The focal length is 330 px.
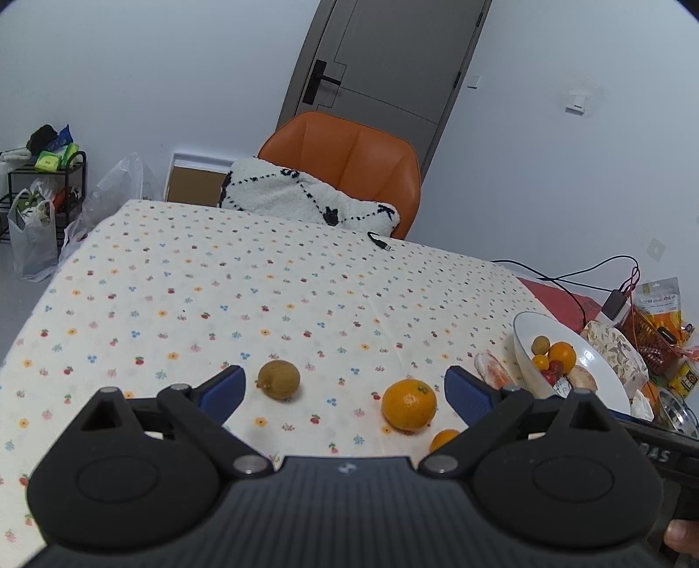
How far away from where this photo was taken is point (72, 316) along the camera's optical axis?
0.615 ft

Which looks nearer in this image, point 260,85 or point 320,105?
point 260,85

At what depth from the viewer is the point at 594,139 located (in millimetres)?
787

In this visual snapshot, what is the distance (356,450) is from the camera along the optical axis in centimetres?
19.3

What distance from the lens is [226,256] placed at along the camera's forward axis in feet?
1.095

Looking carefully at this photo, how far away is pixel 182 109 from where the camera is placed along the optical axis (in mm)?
1226

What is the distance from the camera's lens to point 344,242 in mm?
469

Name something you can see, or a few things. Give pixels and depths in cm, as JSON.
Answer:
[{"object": "brown fuzzy kiwi", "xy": [278, 379], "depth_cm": 19.9}, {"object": "floral-clothed counter", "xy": [262, 297], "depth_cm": 29.7}]

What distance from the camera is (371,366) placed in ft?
0.873

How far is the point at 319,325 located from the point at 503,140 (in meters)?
1.366

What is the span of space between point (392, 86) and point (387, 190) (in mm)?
957

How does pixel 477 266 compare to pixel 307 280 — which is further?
pixel 477 266

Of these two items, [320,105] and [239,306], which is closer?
[239,306]

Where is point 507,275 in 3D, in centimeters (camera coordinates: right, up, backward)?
(32.5, 3.2, -60.0)

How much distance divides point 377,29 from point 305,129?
953 mm

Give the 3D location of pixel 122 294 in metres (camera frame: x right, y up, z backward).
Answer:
(-0.191, -0.002, -0.231)

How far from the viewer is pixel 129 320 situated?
0.695ft

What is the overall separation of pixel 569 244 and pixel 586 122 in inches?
18.56
